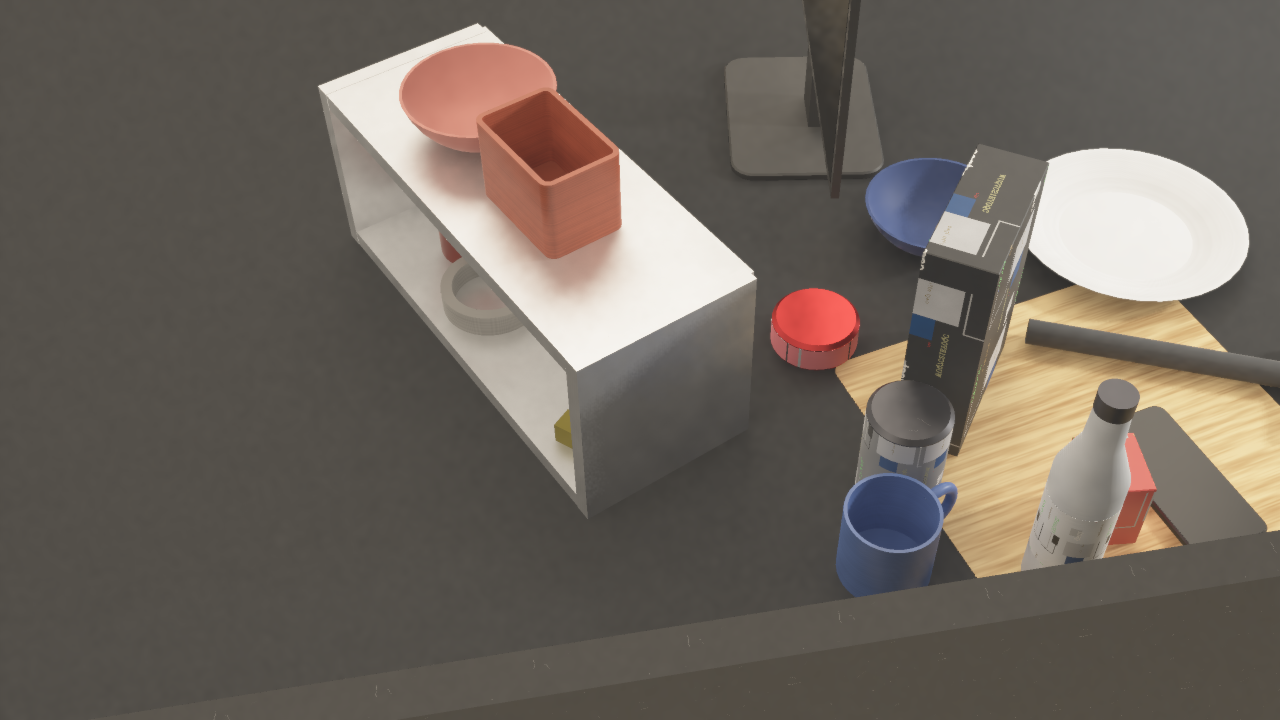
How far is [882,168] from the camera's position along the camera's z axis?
5.156 feet

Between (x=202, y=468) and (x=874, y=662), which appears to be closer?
(x=874, y=662)

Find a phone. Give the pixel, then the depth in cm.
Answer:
[1190,484], 125.8 cm

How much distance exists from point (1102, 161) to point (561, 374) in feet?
2.15

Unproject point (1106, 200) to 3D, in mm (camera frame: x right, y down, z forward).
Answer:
(502, -171, 1525)

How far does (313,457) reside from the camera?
51.57 inches

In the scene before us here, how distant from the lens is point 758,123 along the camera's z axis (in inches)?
63.71

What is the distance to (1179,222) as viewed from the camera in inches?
59.01

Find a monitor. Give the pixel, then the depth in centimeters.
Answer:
(789, 111), 163.2 centimeters

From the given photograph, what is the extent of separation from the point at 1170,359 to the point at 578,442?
58.2 centimetres

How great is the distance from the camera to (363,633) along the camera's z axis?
118.1 centimetres

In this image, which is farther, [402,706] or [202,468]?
[202,468]

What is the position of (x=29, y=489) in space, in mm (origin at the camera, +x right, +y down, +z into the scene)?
(-556, 118, 1291)

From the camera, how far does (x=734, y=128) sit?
1613 millimetres

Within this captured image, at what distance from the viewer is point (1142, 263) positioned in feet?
4.78

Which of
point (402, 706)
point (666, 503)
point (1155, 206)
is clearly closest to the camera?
point (402, 706)

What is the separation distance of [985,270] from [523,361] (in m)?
0.46

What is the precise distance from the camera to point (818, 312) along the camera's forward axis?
1375mm

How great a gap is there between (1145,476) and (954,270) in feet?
0.79
